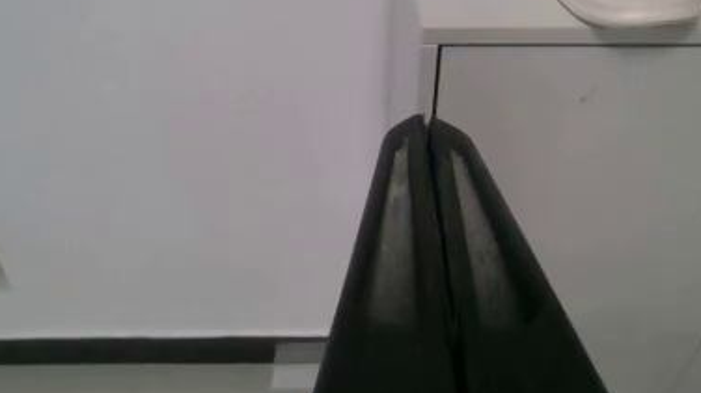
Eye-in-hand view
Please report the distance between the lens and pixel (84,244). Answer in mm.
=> Around 724 mm
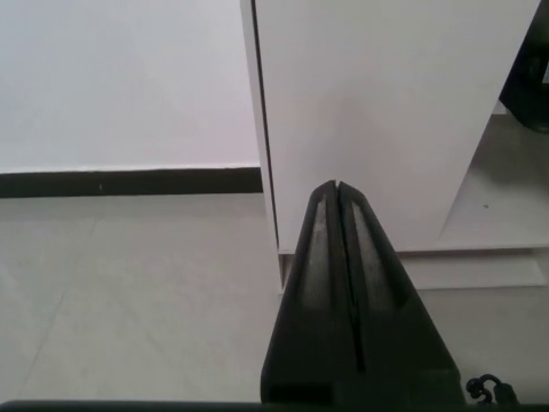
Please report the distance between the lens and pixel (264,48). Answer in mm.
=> Around 294 mm
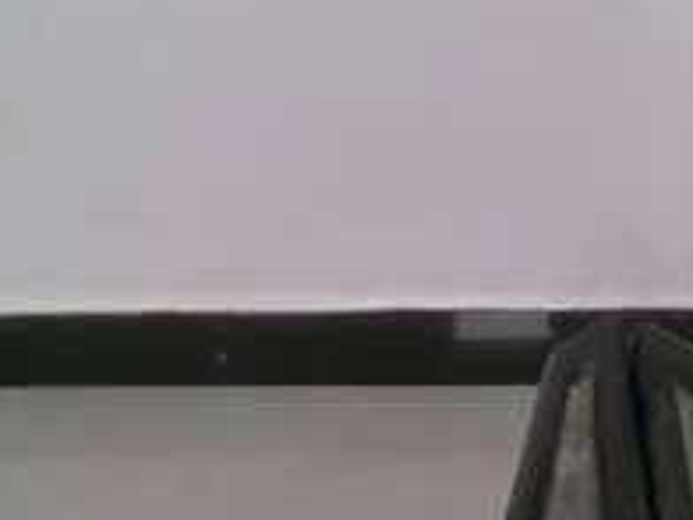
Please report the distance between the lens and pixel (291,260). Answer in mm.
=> Around 781 mm
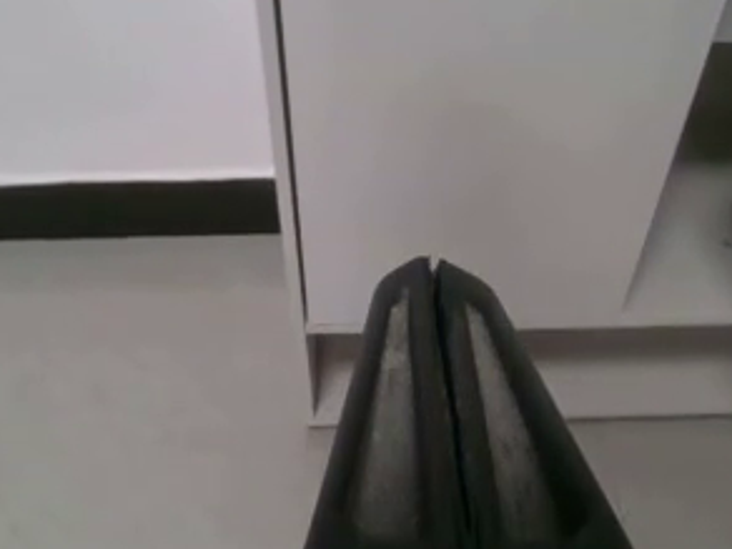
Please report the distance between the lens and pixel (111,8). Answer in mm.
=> Around 633 mm
